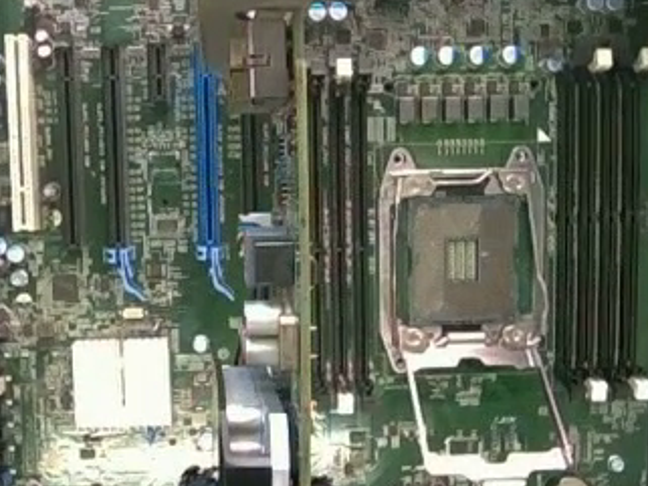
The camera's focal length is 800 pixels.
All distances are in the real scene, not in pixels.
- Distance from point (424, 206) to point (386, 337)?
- 6.3 cm.
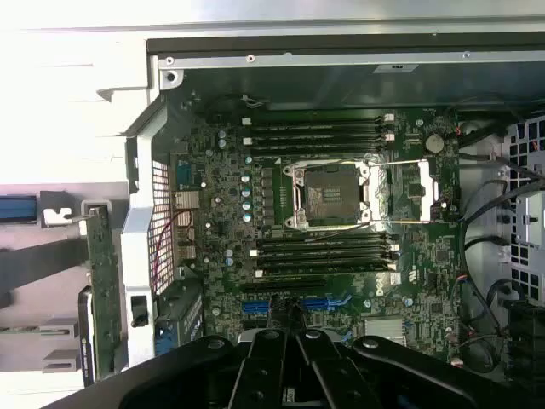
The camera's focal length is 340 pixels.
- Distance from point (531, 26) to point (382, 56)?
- 9.6 cm.
